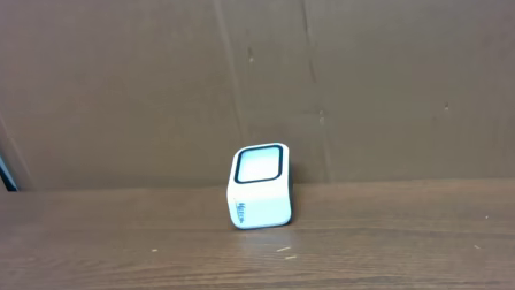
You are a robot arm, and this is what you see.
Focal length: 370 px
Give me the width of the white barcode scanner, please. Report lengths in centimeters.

9.2 centimetres.

